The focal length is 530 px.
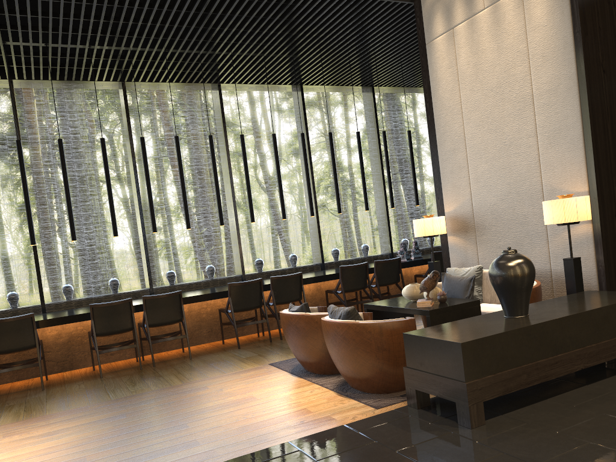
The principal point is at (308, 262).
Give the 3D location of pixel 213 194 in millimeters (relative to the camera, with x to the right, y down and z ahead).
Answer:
(-1541, -1115, 8661)

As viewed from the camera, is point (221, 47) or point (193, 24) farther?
point (221, 47)

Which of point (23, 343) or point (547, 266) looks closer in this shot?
point (547, 266)

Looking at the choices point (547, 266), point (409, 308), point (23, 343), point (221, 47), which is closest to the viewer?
point (409, 308)

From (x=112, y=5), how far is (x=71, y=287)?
394cm

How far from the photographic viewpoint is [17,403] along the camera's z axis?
519cm

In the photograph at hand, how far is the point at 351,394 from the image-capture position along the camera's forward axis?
4147 millimetres

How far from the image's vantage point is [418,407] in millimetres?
3610

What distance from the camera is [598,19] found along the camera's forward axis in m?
4.70

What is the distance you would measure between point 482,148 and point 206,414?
3.98 metres

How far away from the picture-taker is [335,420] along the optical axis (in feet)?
11.9

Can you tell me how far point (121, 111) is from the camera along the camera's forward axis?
8.06 m

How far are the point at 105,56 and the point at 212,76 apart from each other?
1865 millimetres

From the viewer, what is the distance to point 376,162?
33.3 feet

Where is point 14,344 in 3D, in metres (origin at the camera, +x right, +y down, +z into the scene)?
(-3.11, 0.87, 5.63)

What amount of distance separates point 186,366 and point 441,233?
10.8 ft

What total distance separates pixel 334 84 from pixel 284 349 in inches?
213

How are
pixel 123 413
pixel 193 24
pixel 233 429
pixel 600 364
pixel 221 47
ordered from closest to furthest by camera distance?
pixel 233 429 → pixel 600 364 → pixel 123 413 → pixel 193 24 → pixel 221 47

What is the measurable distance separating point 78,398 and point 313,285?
382cm

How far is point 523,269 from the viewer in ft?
11.9

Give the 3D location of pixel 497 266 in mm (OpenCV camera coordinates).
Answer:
(1317, 25, 3696)

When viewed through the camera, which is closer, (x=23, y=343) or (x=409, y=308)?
(x=409, y=308)

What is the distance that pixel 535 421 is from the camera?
315cm
